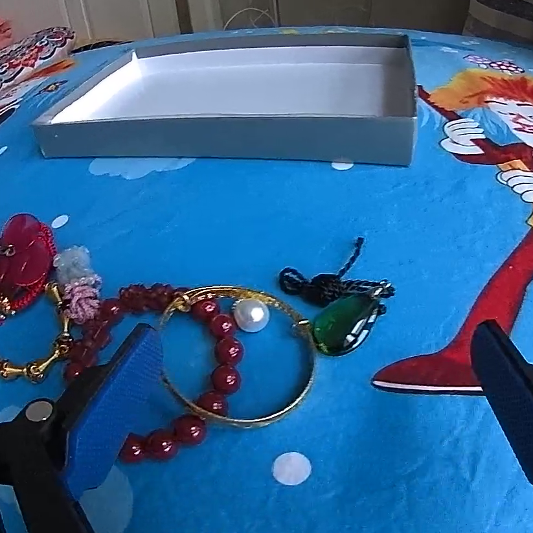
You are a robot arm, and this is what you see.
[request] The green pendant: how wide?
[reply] 20 millimeters
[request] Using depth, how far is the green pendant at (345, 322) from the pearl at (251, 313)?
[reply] 37 millimeters
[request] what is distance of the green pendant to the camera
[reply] 152 millimeters
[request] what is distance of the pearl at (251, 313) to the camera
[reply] 153 millimeters
